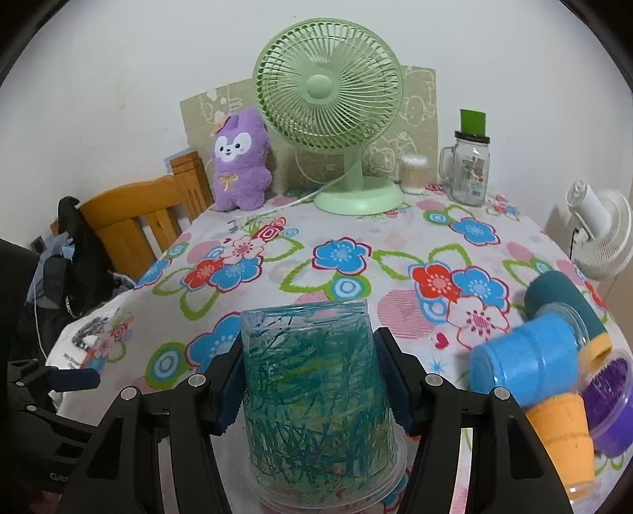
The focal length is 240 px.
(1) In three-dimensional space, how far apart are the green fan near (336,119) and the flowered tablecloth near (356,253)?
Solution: Measured point to point, the green fan near (336,119) and the flowered tablecloth near (356,253) are 183 mm apart.
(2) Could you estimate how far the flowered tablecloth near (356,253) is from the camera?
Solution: Relative to the camera, the flowered tablecloth near (356,253) sits at a depth of 305 mm.
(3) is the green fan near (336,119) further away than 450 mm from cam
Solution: no
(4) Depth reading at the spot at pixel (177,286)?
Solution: Along the camera's viewing axis, the spot at pixel (177,286) is 300 mm out.
